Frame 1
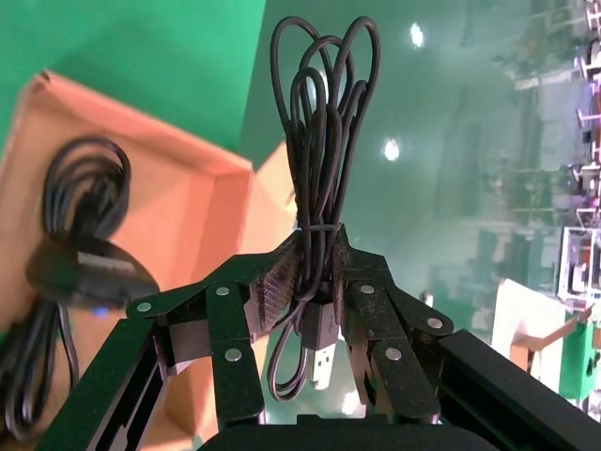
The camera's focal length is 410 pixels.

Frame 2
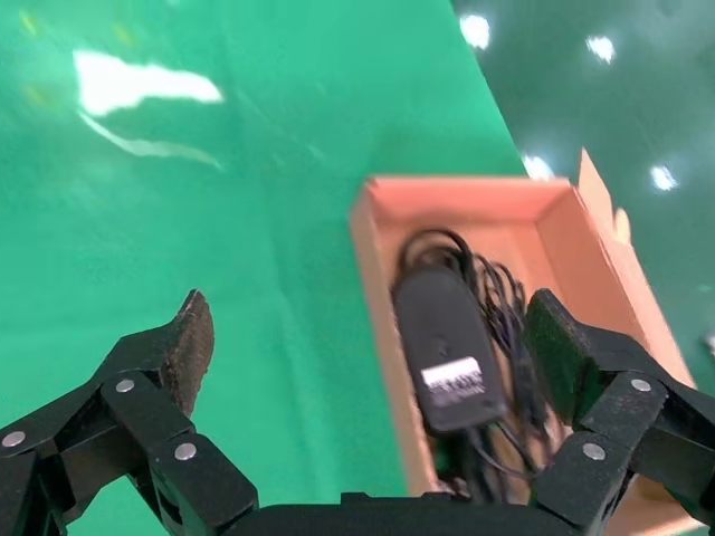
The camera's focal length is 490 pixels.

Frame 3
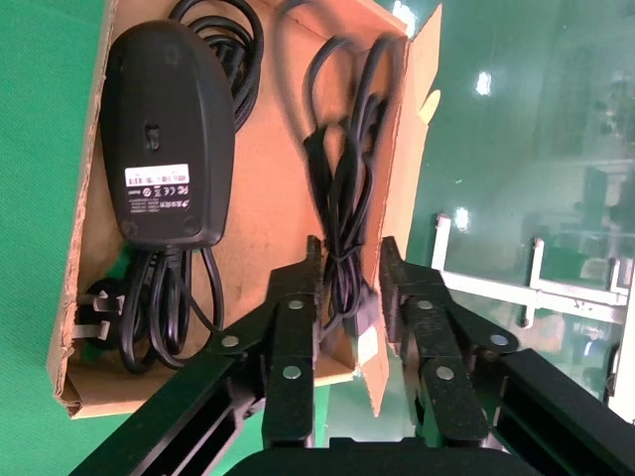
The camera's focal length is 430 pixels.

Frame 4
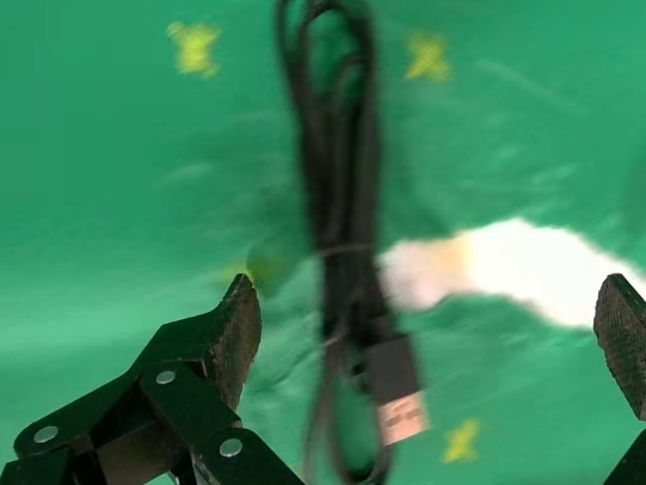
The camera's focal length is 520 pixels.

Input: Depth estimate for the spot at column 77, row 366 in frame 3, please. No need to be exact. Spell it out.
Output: twenty-one centimetres
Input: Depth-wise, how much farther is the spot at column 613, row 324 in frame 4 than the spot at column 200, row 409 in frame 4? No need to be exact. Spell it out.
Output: three centimetres
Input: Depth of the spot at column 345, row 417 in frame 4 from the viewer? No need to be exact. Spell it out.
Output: seventeen centimetres
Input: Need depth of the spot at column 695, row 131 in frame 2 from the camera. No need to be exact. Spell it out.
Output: one hundred forty-seven centimetres
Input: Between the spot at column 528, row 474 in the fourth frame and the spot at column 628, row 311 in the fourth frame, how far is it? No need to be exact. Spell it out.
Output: eight centimetres
